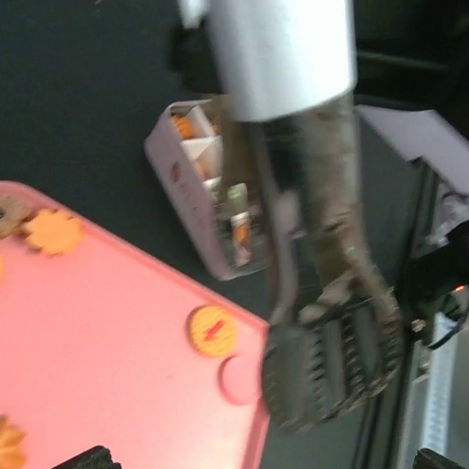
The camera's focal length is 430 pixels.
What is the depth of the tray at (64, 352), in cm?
32.2
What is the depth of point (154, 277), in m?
0.39
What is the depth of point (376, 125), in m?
0.83
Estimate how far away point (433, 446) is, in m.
0.50
